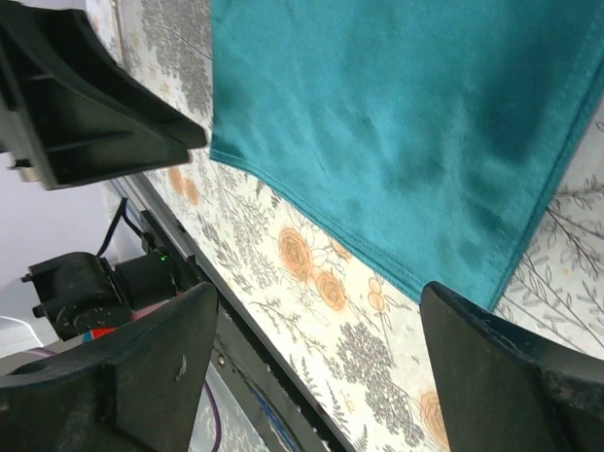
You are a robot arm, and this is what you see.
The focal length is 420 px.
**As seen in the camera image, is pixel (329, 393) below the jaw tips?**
Yes.

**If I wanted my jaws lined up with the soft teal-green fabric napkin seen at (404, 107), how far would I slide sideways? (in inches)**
It's 1.5 in right.

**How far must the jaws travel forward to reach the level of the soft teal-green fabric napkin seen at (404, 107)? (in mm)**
Something like 84 mm.

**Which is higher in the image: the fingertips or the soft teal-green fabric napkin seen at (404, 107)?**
The soft teal-green fabric napkin seen at (404, 107) is higher in the image.

